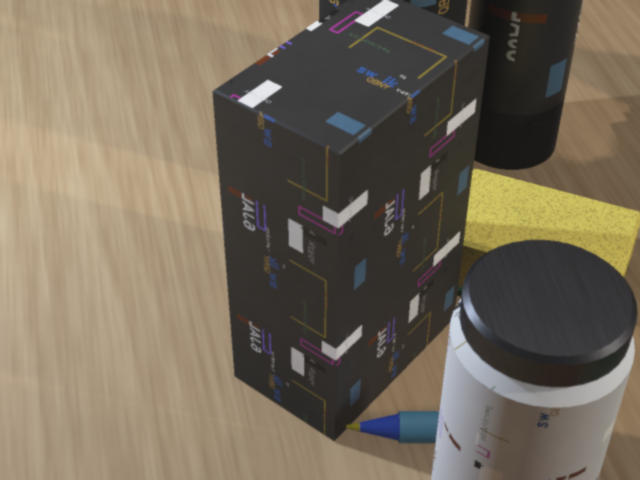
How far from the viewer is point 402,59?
43.2 centimetres

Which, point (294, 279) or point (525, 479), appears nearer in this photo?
point (525, 479)

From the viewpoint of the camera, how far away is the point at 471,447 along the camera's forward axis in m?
0.388

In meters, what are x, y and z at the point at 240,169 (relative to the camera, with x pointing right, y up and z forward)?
(-0.031, 0.028, 0.433)

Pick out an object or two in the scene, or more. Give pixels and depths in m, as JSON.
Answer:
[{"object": "jar", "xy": [534, 365], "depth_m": 0.348}]

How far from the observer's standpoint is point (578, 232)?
55.0cm

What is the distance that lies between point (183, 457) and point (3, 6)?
0.417m

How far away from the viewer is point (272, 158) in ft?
1.365

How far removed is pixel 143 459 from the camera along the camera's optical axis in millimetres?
497

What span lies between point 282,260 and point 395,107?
83 millimetres

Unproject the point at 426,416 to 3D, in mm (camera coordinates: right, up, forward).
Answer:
(48, -79, 497)

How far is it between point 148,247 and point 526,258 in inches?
10.79

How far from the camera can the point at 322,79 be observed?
1.383 feet

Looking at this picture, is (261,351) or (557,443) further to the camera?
(261,351)

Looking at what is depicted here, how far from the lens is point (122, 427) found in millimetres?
510

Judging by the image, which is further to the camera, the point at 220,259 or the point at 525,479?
the point at 220,259

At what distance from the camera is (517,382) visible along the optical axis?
1.177 ft

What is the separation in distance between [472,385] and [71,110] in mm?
402
